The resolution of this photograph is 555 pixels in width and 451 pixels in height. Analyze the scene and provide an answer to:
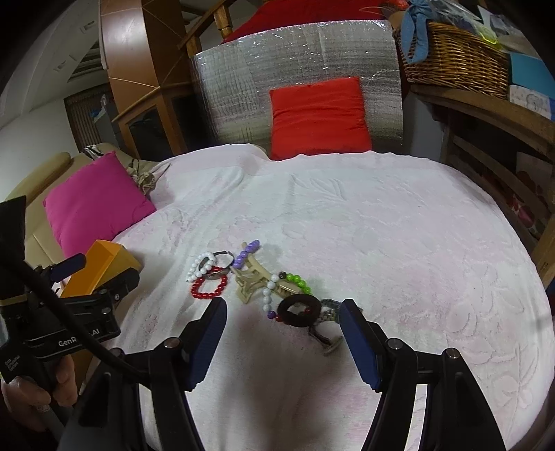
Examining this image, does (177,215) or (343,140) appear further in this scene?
(343,140)

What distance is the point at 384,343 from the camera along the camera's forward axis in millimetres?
73

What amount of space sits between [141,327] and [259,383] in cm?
21.0

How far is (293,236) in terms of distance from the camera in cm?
34.1

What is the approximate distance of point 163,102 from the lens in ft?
2.39

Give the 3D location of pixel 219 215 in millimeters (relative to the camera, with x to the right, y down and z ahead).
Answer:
(-137, -63, 454)

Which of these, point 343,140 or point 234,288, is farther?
point 343,140

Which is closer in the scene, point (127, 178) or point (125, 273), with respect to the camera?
point (125, 273)

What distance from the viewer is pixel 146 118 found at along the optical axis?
80.3cm

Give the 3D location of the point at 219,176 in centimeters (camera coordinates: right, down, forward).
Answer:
(-19.0, -21.0, 61.5)

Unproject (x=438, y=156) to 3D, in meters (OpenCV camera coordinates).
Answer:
(0.818, -0.455, 0.811)

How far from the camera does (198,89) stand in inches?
33.22

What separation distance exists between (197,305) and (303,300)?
0.502 feet

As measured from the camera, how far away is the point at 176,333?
0.25 metres

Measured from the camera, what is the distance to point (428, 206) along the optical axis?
1.109 feet

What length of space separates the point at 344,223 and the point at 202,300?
0.832ft

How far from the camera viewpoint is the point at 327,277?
0.885 feet

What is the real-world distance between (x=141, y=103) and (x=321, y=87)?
2.875 feet

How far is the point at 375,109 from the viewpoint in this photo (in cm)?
75.6

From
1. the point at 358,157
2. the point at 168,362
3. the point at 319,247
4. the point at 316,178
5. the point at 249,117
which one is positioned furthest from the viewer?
the point at 249,117

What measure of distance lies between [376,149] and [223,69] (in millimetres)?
858

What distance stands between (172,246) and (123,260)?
11.3 cm

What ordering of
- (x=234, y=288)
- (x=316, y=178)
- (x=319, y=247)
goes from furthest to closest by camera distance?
1. (x=316, y=178)
2. (x=319, y=247)
3. (x=234, y=288)
